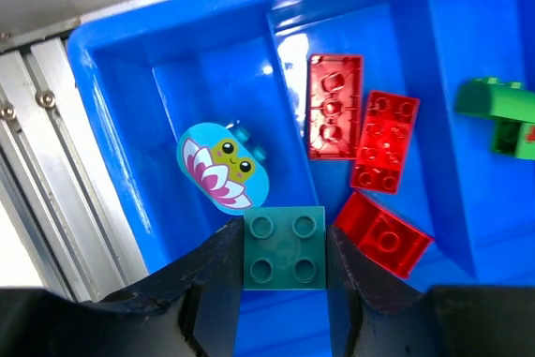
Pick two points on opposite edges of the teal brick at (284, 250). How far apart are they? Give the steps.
Actual size ≈ 3.1 cm
Edges: (284, 207), (284, 290)
Apparent size = 290 − 207 = 83 px
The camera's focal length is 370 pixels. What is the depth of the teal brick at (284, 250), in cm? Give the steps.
Distance from the camera = focal length × actual size ÷ apparent size = 370 × 3.1 ÷ 83 = 13.8 cm
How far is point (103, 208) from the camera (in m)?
0.272
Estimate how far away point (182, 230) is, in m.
0.220
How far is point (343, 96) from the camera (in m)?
0.232
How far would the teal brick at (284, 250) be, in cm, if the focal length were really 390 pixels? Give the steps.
Distance from the camera = focal length × actual size ÷ apparent size = 390 × 3.1 ÷ 83 = 14.6 cm
